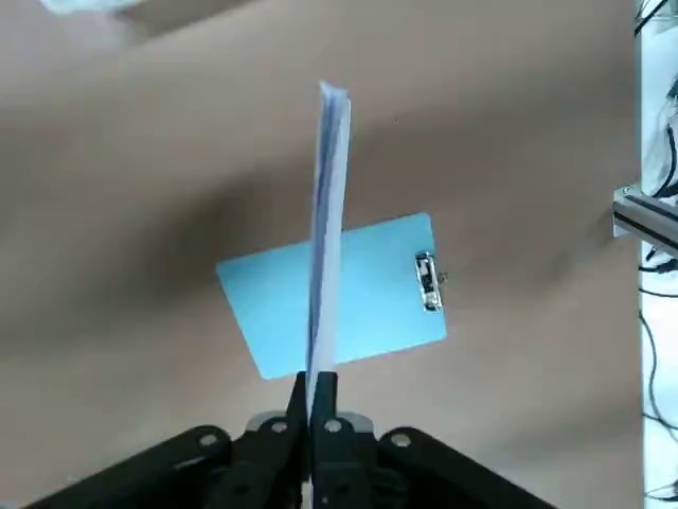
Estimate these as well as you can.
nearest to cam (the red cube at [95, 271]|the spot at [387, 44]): not in frame
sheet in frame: YES
